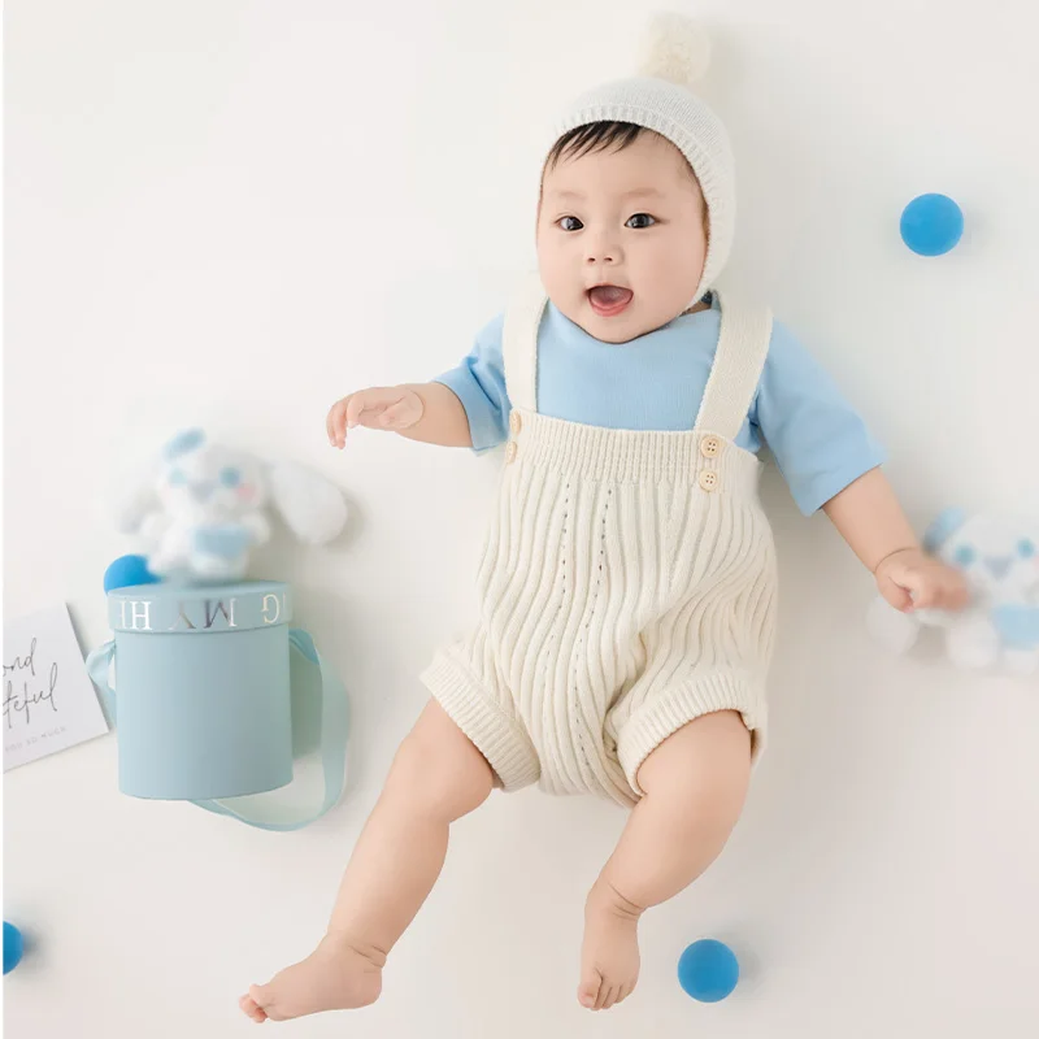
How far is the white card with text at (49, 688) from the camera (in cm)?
128.0
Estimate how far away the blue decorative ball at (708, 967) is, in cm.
107.7
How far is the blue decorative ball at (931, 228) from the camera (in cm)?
104.1
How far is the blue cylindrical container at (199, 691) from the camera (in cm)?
110.3
